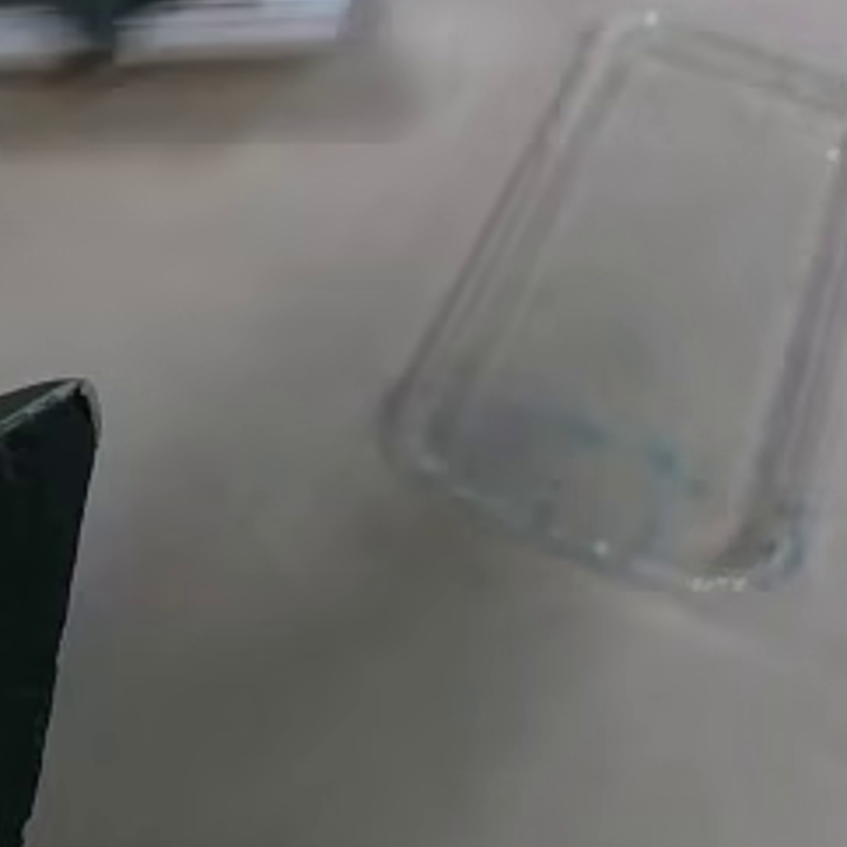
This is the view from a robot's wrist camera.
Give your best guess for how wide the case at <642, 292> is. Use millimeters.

The case at <642, 292>: about 65 mm.

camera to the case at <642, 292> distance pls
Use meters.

Its depth is about 0.236 m.

